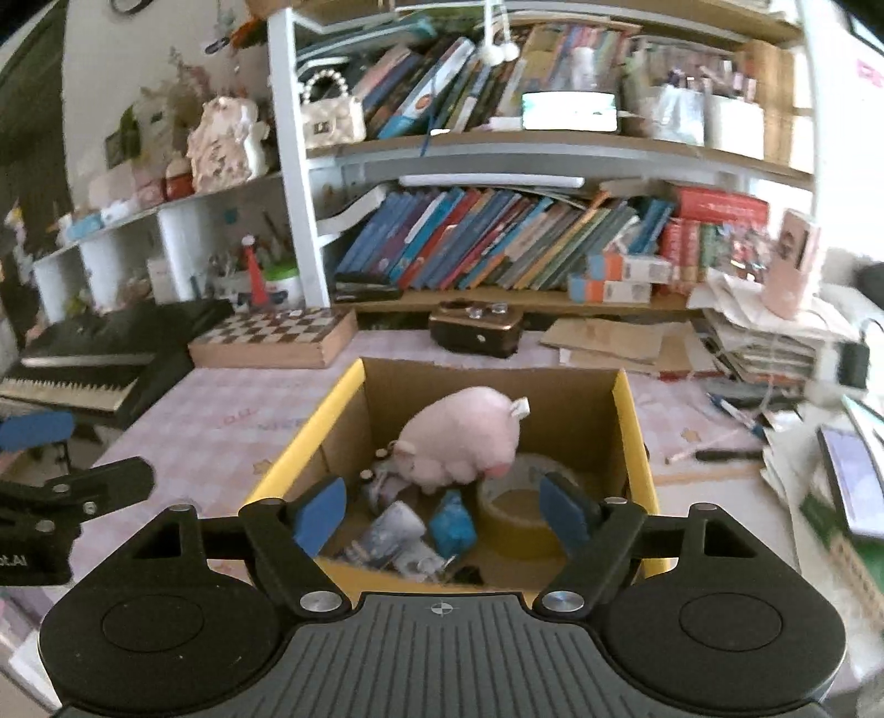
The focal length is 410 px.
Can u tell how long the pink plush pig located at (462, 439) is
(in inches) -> 4.1
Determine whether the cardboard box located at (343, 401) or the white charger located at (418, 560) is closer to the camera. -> white charger
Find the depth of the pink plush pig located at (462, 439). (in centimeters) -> 31.1
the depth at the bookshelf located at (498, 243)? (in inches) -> 28.3
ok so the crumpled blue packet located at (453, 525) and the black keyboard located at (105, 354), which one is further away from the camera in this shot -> black keyboard
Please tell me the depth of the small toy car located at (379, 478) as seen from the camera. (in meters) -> 0.351
